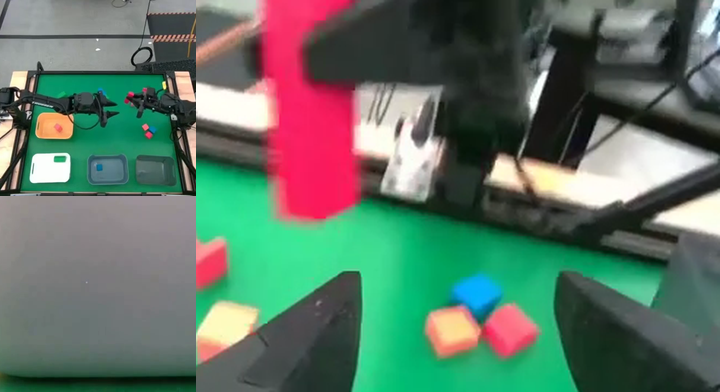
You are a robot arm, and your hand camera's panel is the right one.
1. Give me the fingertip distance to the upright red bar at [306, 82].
I estimate 7.4 cm.
